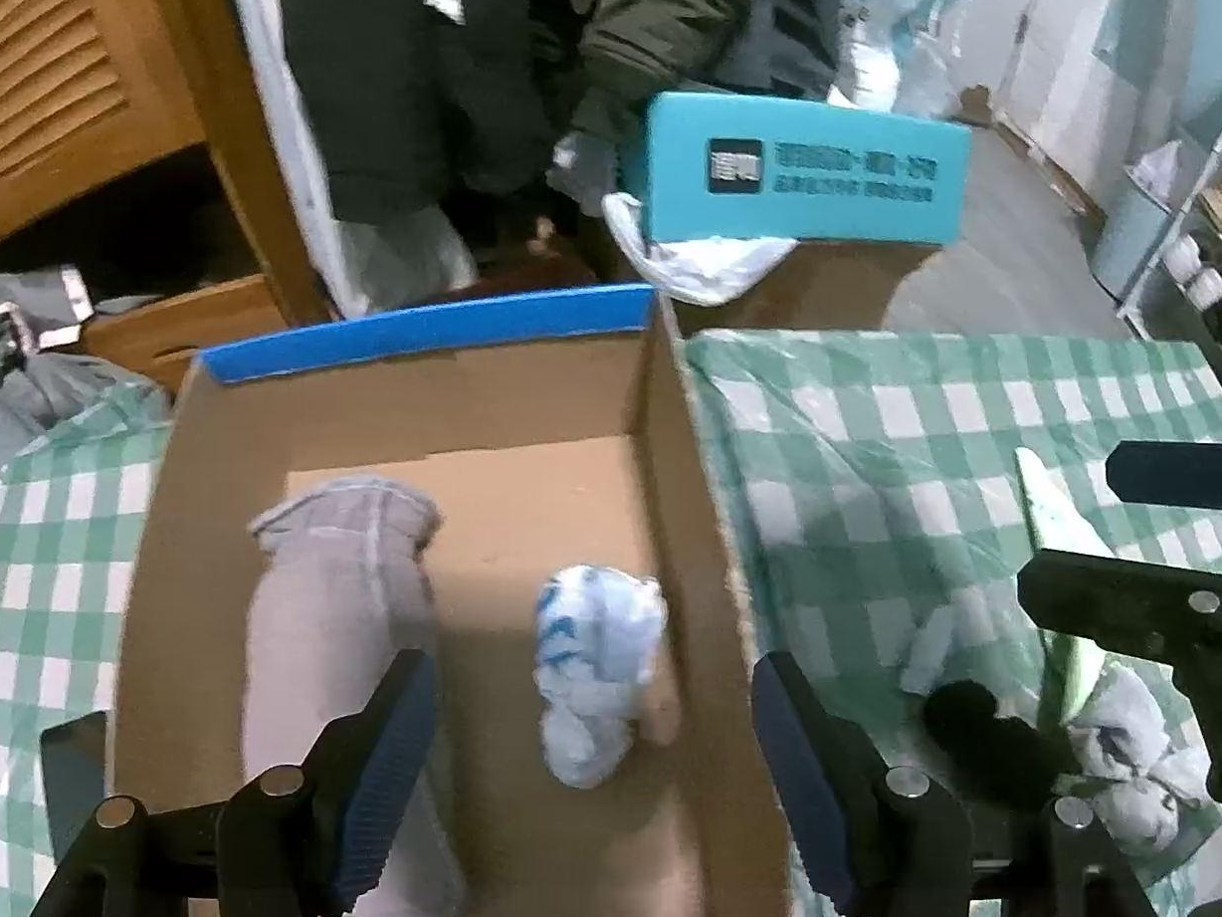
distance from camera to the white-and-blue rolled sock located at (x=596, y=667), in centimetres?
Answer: 24 centimetres.
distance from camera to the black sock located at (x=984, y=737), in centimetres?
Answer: 23 centimetres.
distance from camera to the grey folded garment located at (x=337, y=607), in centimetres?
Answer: 24 centimetres.
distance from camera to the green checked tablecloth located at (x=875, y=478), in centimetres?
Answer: 33 centimetres.
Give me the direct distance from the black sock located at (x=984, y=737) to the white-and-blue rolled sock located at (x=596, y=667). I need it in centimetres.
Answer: 19 centimetres.
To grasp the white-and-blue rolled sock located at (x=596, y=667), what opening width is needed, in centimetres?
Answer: 5 centimetres.
